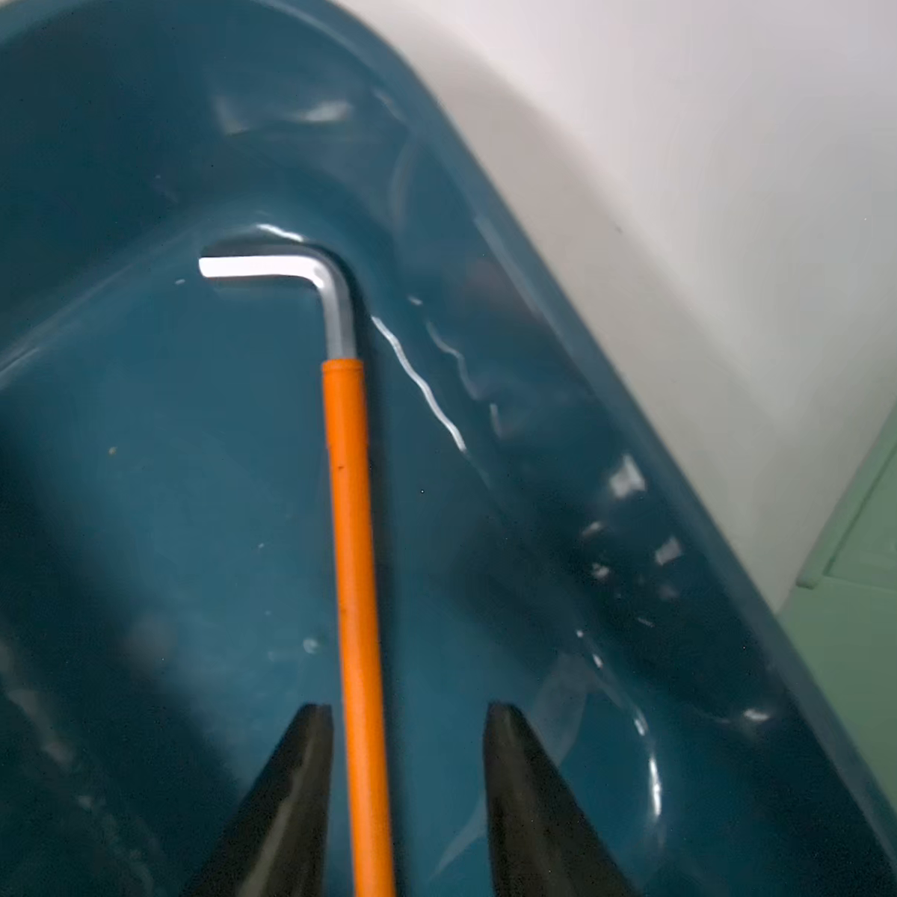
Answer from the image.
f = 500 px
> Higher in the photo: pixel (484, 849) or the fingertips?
the fingertips
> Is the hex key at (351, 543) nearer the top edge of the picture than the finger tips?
yes
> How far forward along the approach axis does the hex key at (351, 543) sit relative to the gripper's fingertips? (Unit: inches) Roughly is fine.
2 in
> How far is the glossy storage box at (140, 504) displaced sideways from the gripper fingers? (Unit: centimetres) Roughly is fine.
7 cm to the left
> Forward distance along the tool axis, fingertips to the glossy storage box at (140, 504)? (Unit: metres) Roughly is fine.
0.06 m
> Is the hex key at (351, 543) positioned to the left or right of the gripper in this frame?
left
